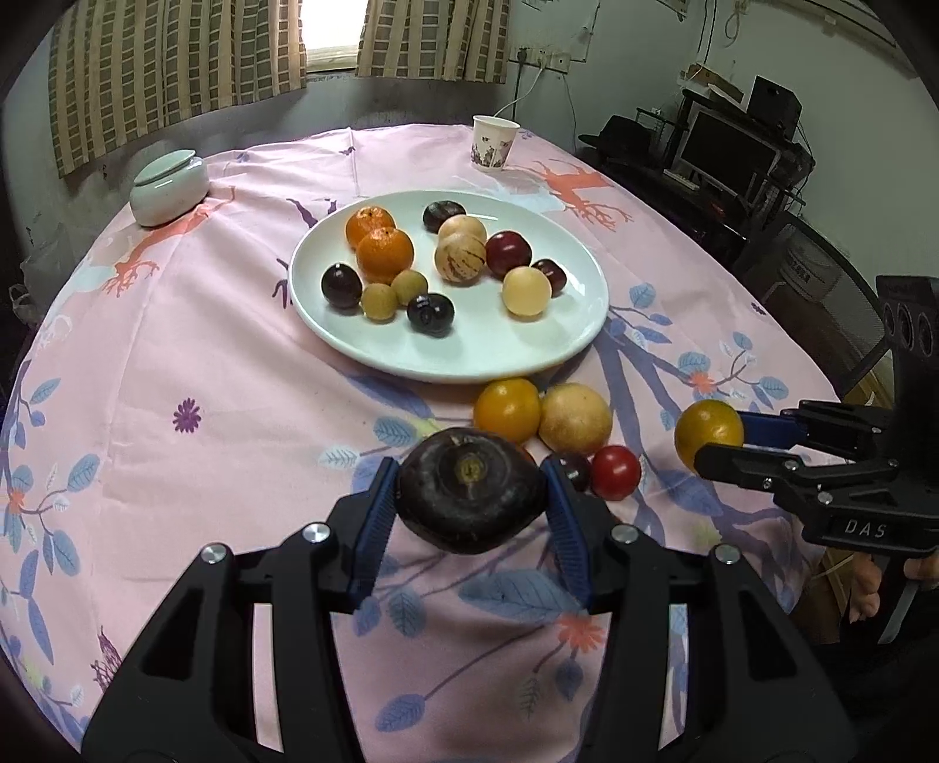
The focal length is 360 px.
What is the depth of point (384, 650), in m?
0.126
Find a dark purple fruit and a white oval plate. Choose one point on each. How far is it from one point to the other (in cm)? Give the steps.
Dark purple fruit: pixel (470, 490), depth ≈ 10.4 cm
White oval plate: pixel (529, 347), depth ≈ 25.5 cm
Offset across the image ≈ 6.8 cm
Depth offset = 25.5 - 10.4 = 15.1 cm
Distance = √(offset across the image² + depth offset²) = √(6.8² + 15.1²) = 16.6 cm
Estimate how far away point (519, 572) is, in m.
0.159
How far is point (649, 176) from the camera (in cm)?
95.5
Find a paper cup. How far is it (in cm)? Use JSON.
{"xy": [495, 142], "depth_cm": 45.6}
